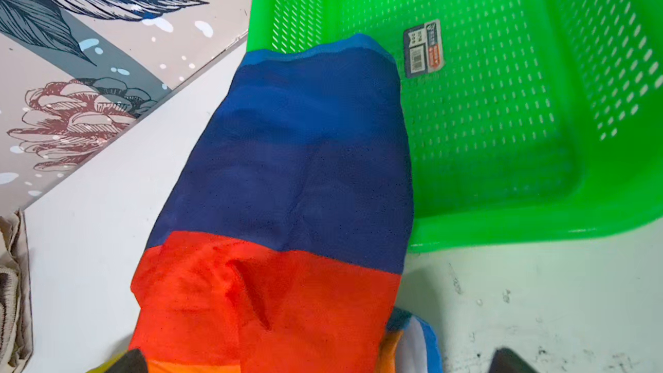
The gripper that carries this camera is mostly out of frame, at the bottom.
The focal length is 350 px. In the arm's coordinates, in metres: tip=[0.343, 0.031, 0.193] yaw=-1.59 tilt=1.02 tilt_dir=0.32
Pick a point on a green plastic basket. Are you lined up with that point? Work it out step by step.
Green plastic basket: pixel (573, 123)
Spot straight below the gripper: (439, 357)
Error right in the picture ≈ 0.113 m
Error up in the picture ≈ 0.137 m
Picture right, in the arm's axes = (cos(yaw), sin(yaw)) = (cos(-1.59), sin(-1.59)) = (-0.019, -1.000)
Picture up, in the arm's axes = (-sin(yaw), cos(yaw)) = (1.000, -0.019)
Move = error right × picture right + error up × picture up = 0.113 × (-0.019, -1.000) + 0.137 × (1.000, -0.019) = (0.135, -0.116) m
Target = tip + move = (0.343, 0.031) + (0.135, -0.116) = (0.478, -0.085) m
Length of the move = √(0.135² + (-0.116)²) = 0.178 m
Lined up (within 0.02 m)? 0.178 ≥ 0.02, so no
